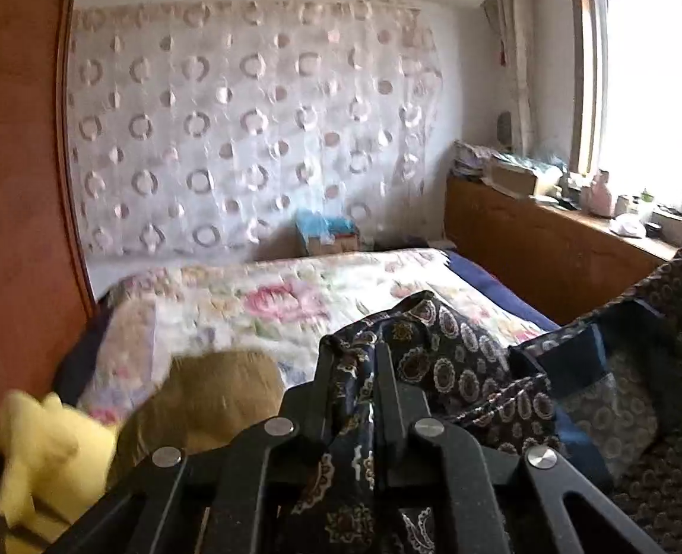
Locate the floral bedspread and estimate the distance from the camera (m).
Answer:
[269,302], 1.201 m

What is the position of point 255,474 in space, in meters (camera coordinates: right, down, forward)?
(-0.017, 0.038, 0.063)

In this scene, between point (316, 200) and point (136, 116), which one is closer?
point (136, 116)

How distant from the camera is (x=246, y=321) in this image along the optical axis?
1083 mm

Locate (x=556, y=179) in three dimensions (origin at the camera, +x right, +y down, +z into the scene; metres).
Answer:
(1.178, -0.530, 1.716)

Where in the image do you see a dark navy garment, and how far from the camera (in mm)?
(482, 355), 150 mm

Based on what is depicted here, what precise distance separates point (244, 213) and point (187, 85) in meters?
0.793

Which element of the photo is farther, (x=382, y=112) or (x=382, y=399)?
(x=382, y=112)

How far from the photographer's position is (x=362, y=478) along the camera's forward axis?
69 mm

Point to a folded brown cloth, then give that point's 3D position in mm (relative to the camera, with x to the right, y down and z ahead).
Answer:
[210, 396], at (-127, 116, 327)

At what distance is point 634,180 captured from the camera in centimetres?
135.6

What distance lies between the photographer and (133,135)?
161.6 cm

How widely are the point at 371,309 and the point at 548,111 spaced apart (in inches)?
67.00

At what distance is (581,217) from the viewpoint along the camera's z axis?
1450mm

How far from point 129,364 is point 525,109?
233.4cm

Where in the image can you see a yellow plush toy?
(44,456)

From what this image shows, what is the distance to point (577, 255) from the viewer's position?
142.2 centimetres

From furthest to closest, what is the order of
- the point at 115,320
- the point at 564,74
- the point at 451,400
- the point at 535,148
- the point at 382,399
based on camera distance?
the point at 535,148 → the point at 564,74 → the point at 115,320 → the point at 451,400 → the point at 382,399

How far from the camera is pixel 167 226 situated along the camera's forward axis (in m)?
1.869

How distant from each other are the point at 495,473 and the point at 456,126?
8.052ft

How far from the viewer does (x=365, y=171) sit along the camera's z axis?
2.109 metres
